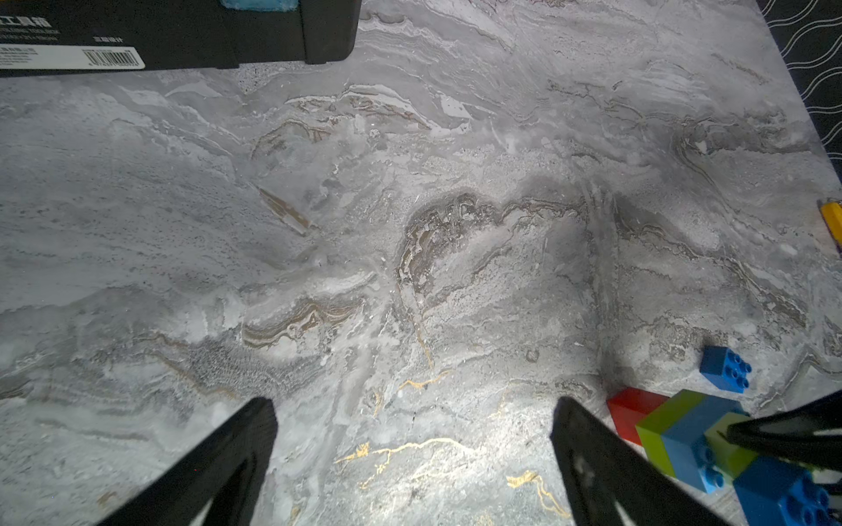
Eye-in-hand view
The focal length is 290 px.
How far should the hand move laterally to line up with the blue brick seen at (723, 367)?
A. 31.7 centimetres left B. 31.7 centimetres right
B
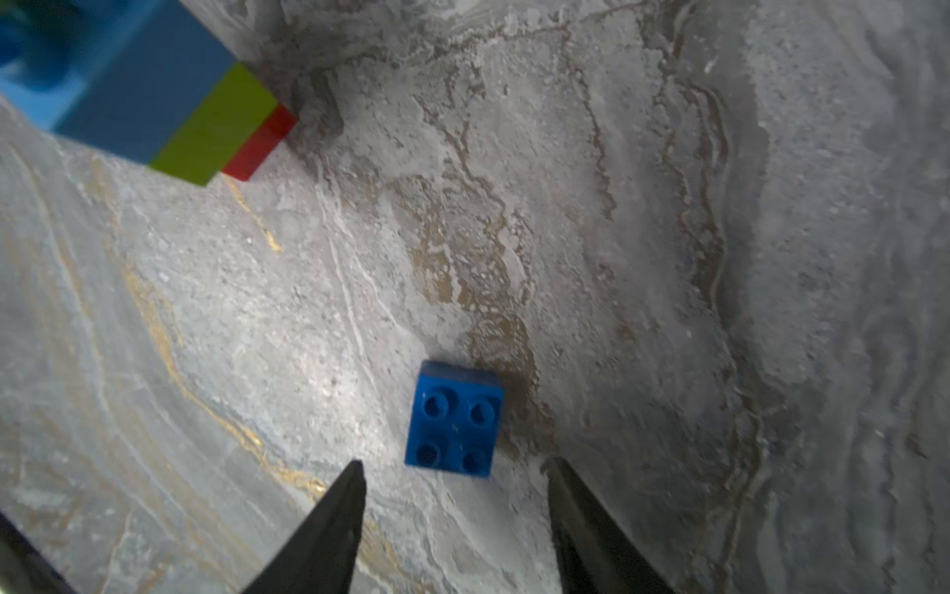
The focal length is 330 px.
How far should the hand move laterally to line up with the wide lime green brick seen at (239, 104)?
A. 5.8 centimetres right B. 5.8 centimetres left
B
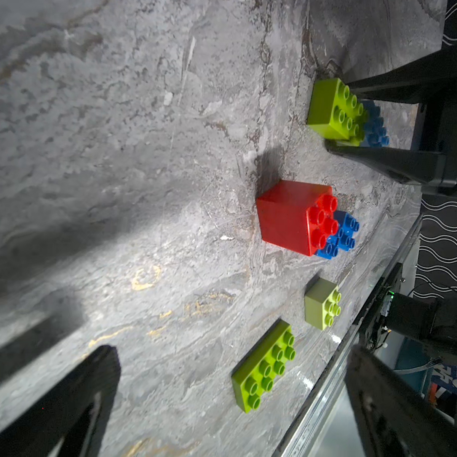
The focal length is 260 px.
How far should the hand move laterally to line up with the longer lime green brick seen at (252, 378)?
1.4 centimetres right
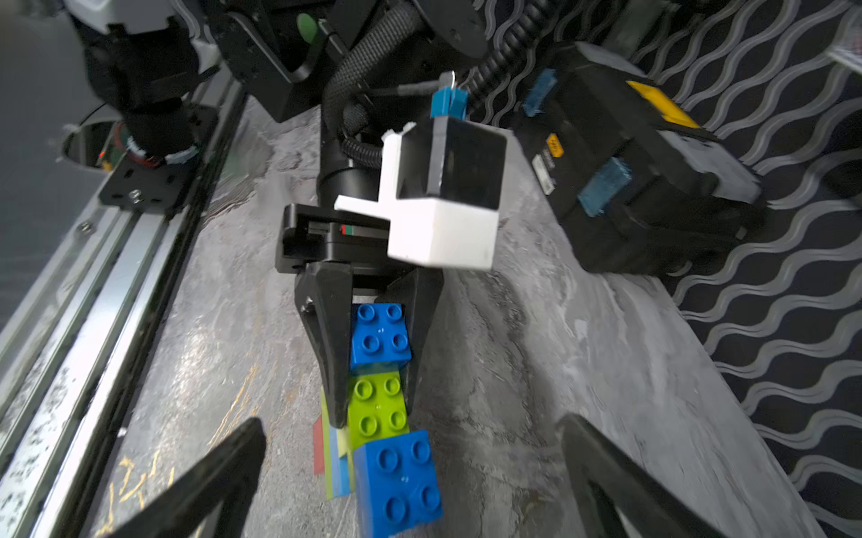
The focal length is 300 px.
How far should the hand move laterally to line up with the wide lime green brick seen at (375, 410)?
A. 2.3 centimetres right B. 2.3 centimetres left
B
